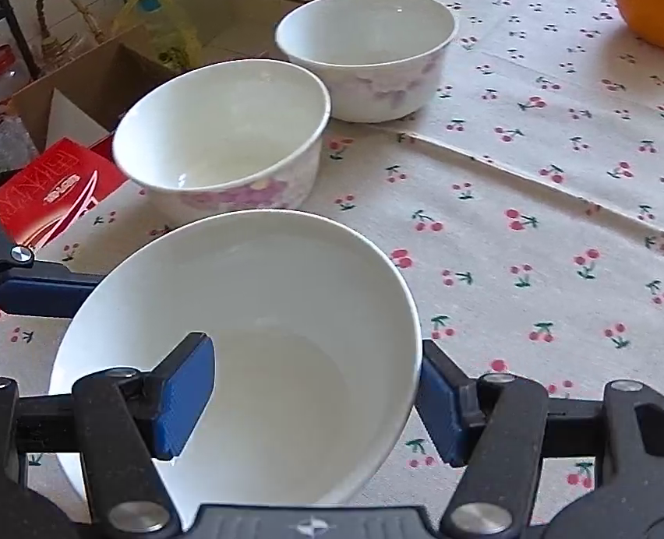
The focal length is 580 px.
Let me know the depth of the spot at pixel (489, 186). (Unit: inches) 11.8
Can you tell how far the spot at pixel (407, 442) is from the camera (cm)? 21.5
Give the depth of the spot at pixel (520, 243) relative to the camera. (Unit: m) 0.271
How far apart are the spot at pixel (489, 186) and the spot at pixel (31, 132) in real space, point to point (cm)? 94.1
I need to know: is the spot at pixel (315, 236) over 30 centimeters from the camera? No
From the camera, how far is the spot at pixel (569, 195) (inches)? 11.1
